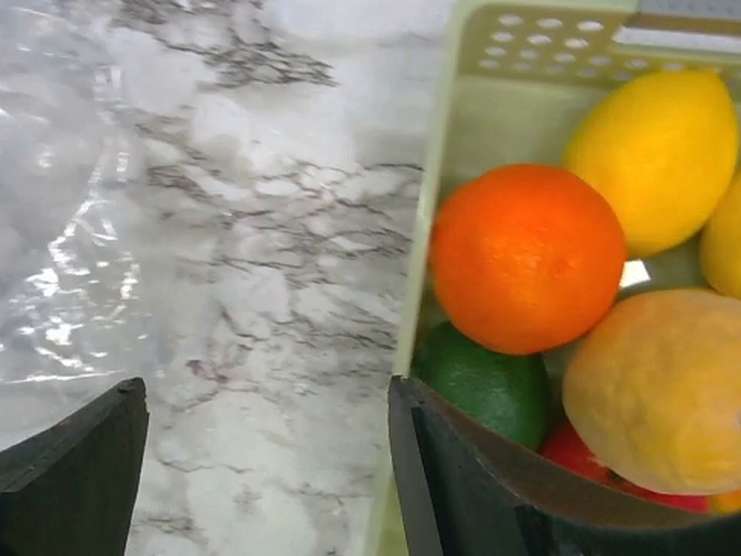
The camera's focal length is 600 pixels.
Would a gripper entering from the right border of the photo reach the basket near (539, 44) sooner than one entering from the left border? yes
Cutting the print down the middle and keeping only the left piece, would you still have most of the lemon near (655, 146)? no
After a quarter turn to the right, which edge would the lemon be closer to, the bottom or top? bottom
If you guide a person facing the camera toward the basket near (539, 44) by clock directions, with 12 straight ahead, is it closer to 9 o'clock or 3 o'clock? 9 o'clock
